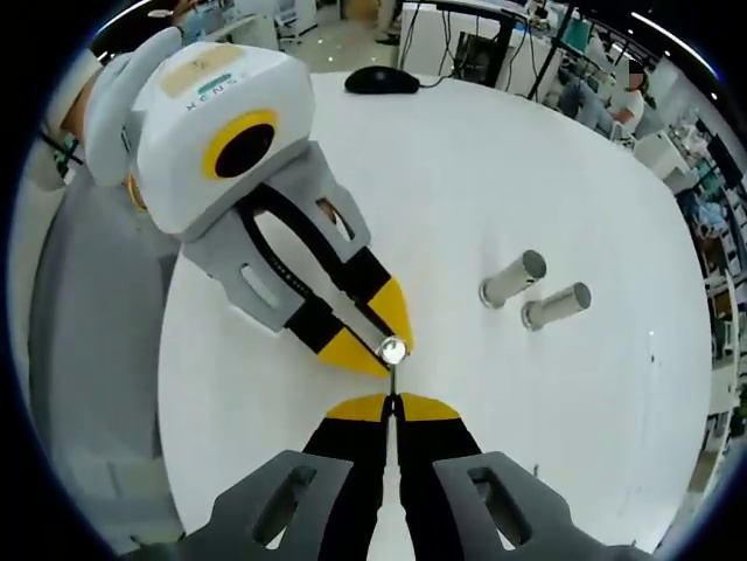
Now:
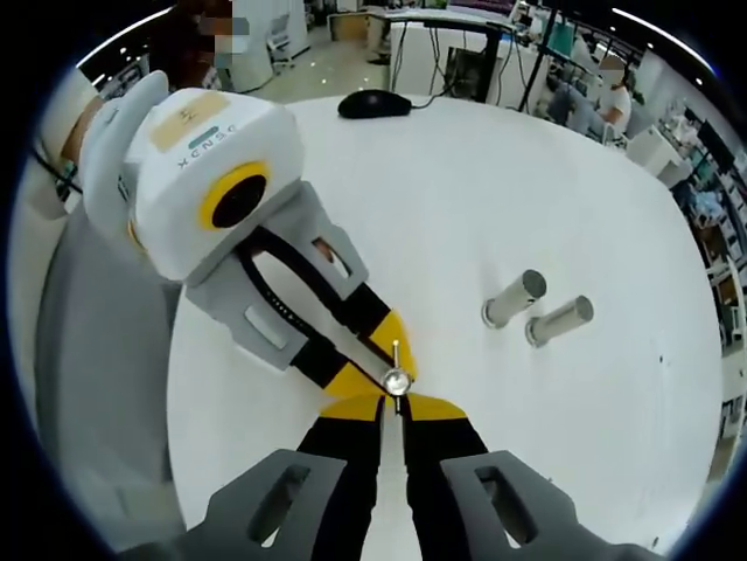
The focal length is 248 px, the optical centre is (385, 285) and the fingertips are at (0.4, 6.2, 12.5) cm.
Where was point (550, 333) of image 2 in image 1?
[546, 318]
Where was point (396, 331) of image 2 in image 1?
[395, 298]
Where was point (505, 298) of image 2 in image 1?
[504, 278]
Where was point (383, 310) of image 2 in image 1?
[383, 276]
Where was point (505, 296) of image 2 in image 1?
[504, 275]
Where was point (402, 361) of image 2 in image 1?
[399, 330]
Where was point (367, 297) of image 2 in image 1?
[367, 261]
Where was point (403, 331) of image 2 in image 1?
[402, 299]
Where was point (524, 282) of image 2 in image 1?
[524, 262]
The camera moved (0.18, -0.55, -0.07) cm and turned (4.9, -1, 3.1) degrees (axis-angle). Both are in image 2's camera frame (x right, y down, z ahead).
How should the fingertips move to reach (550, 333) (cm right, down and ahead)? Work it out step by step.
Same point in image 1: (546, 318)
Lens distortion: too large to triangulate
Estimated depth ≈ 15.7 cm
Right of the camera ≈ 12.6 cm
Down from the camera ≈ 3.7 cm
From the fingertips = (right, down, depth) - fingertips = (12.6, 3.7, 15.7) - (0.4, 6.2, 12.5) = (12.2, -2.5, 3.2) cm
Between the fingers? no
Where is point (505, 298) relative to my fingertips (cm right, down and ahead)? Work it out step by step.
Same point in image 1: (504, 278)
Lens distortion: small
Corrected for the turn = (504, 278) rotated by (-4.9, 1, -3.1) degrees = (509, 293)
Shift in y = 293 - 298 = -5 px, too small to triangulate
Estimated depth ≈ 15.4 cm
Right of the camera ≈ 8.2 cm
Down from the camera ≈ 0.9 cm
From the fingertips = (right, down, depth) - fingertips = (8.2, 0.9, 15.4) - (0.4, 6.2, 12.5) = (7.8, -5.3, 2.9) cm
Between the fingers? no
